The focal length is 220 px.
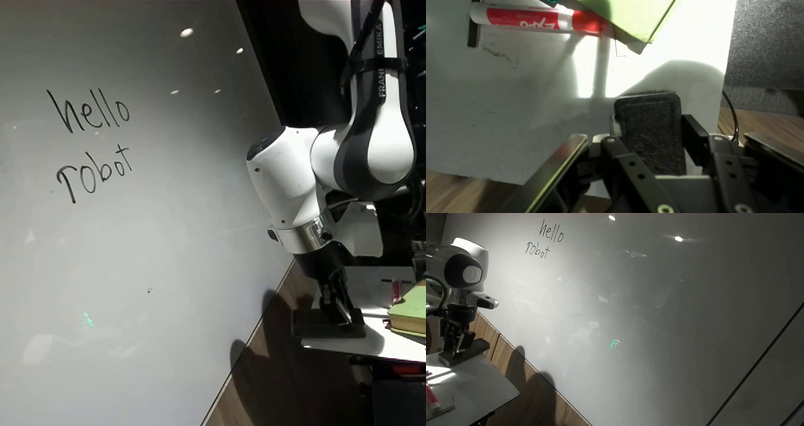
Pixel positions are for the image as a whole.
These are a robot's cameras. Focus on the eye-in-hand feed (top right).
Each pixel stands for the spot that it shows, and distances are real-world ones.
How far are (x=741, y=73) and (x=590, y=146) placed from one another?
0.18m

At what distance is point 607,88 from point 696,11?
3.79 inches

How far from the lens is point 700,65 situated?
0.593 ft

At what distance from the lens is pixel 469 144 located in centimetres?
21.6

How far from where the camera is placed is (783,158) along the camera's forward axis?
0.347ft

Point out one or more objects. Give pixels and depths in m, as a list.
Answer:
- eraser (648,127): 0.161 m
- tabletop (499,127): 0.212 m

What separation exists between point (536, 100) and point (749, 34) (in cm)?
21.1

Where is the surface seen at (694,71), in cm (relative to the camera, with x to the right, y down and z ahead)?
(6.8, -3.0, 18.2)

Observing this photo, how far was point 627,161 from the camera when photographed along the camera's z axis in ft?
0.32

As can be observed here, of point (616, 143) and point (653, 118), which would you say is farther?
point (653, 118)

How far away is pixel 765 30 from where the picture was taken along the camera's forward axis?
203 mm

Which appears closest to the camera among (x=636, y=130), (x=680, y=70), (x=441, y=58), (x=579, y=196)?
(x=579, y=196)

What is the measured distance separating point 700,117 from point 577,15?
13.4cm

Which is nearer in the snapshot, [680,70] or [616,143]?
[616,143]

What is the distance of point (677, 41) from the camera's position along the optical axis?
0.591 ft

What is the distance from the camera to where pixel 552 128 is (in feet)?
0.67

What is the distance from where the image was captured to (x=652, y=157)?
0.15 metres

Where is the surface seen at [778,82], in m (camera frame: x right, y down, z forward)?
(0.162, -0.024, 0.214)
